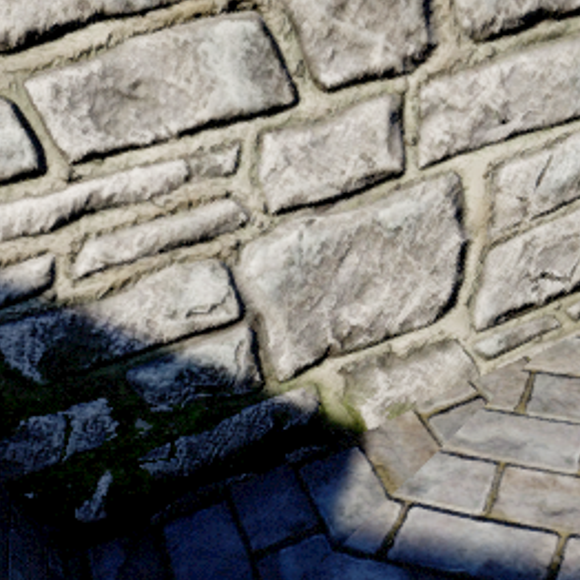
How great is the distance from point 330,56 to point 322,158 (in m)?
0.28

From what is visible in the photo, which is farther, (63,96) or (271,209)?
(271,209)

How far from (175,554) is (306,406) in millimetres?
734

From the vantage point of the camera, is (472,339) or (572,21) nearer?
(572,21)

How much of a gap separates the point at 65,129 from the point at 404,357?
54.3 inches

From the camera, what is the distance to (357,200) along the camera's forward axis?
2.43 meters

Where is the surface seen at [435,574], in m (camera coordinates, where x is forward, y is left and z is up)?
(2.25, -0.49, -0.97)

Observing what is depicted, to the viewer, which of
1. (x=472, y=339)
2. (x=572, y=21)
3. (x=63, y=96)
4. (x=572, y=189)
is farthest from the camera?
(x=472, y=339)

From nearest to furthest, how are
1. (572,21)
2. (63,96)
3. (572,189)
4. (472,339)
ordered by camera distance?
(63,96), (572,21), (572,189), (472,339)

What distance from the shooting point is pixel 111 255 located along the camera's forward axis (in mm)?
2289

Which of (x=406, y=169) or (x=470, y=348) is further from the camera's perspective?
(x=470, y=348)

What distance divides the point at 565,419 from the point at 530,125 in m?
1.10

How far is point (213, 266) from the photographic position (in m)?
2.39

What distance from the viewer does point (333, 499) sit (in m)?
2.64

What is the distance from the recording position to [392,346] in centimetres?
276

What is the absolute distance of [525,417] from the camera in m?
2.71

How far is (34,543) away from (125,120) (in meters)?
1.44

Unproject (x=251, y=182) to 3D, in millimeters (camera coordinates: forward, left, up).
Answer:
(2304, 89, 297)

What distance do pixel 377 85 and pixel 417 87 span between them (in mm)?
132

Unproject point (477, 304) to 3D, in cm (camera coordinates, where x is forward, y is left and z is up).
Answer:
(279, -75, -6)

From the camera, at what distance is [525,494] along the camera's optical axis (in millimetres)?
2422

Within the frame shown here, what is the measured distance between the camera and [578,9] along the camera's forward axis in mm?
2343

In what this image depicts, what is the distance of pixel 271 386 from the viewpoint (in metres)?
2.67
